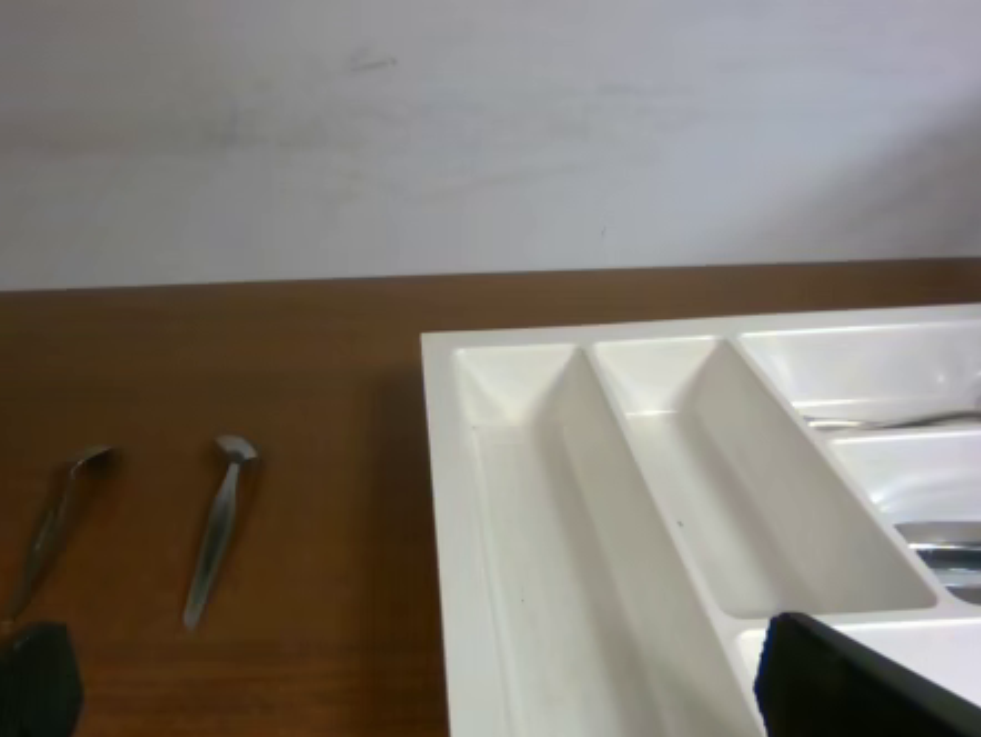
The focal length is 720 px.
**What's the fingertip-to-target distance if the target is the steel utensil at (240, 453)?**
33 centimeters

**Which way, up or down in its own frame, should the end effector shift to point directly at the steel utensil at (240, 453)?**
down

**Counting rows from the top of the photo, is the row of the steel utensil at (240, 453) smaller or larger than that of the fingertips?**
smaller

